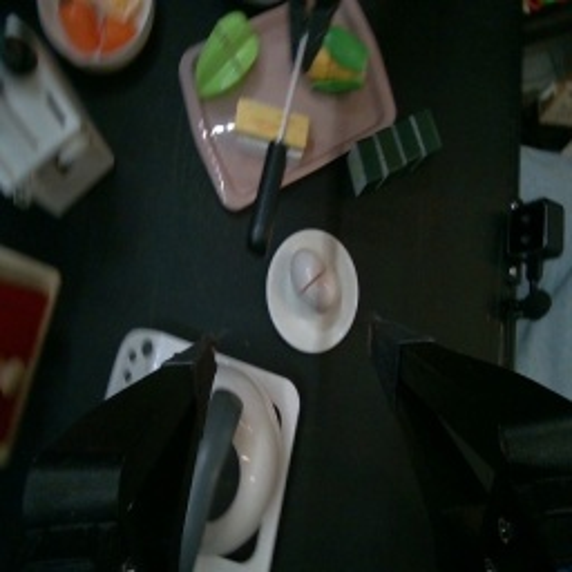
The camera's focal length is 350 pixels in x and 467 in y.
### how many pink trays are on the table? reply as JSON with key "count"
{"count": 1}

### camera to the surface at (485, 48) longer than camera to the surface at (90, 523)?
yes

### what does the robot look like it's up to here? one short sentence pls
It seems to be handling toy food on a dark table, with the gripper over a small white plate.

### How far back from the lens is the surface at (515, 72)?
~482 mm

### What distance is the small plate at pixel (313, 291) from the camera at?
~390 mm

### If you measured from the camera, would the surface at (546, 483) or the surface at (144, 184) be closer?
the surface at (546, 483)

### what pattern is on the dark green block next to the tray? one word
Stripes

